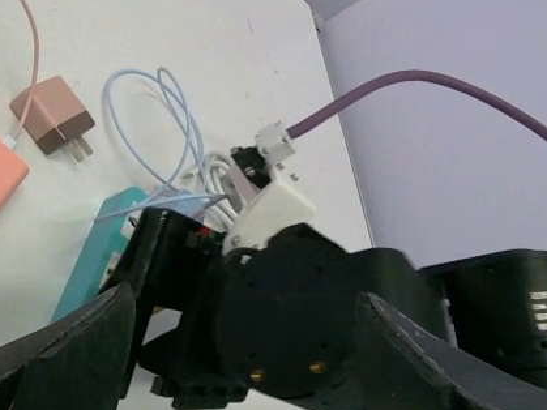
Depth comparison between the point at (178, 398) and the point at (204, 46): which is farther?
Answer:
point at (204, 46)
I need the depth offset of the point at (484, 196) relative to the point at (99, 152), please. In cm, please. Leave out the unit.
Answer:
41.3
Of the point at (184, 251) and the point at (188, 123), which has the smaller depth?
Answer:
point at (184, 251)
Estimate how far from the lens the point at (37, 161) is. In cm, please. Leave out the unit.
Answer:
37.1
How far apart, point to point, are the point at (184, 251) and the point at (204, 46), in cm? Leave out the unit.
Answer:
41.1
